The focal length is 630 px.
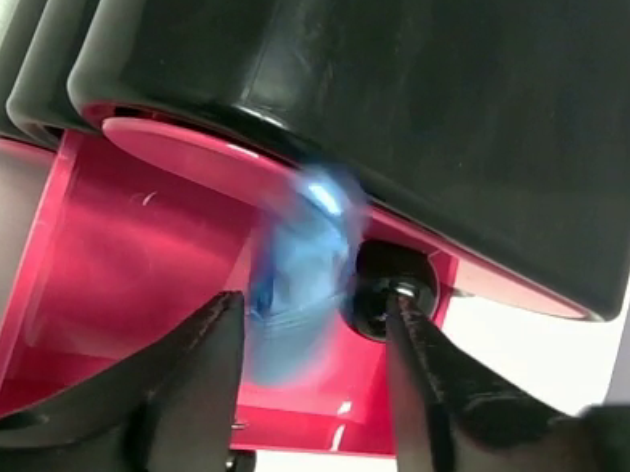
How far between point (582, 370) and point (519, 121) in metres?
0.456

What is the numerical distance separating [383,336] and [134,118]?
3.72 inches

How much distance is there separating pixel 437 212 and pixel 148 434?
8.7 centimetres

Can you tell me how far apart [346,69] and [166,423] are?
0.252 feet

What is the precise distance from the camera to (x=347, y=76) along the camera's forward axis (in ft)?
0.427

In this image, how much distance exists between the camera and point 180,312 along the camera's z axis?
0.737ft

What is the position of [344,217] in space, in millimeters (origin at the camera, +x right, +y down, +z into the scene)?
(7, -4, 141)

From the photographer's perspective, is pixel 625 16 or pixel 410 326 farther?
pixel 625 16

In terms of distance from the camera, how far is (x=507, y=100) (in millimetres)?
161

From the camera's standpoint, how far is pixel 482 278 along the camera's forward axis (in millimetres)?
187

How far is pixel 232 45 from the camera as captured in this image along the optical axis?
0.119 m

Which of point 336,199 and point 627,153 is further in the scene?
point 627,153

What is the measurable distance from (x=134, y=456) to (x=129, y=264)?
13.5 centimetres

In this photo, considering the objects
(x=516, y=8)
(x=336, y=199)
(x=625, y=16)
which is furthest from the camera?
(x=625, y=16)

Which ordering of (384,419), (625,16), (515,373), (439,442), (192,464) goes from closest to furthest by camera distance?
(439,442) < (192,464) < (625,16) < (384,419) < (515,373)

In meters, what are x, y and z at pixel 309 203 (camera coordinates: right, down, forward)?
(-0.001, -0.007, 0.138)

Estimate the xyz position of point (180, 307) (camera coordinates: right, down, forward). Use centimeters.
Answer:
(-4.7, 2.5, 22.4)

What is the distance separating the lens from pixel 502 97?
0.160 metres

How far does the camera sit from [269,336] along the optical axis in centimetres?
16.8

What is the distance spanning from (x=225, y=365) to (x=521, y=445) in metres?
0.099

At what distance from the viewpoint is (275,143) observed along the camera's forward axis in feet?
0.404

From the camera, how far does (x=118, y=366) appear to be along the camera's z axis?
0.323ft

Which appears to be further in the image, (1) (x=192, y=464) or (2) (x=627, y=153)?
(2) (x=627, y=153)
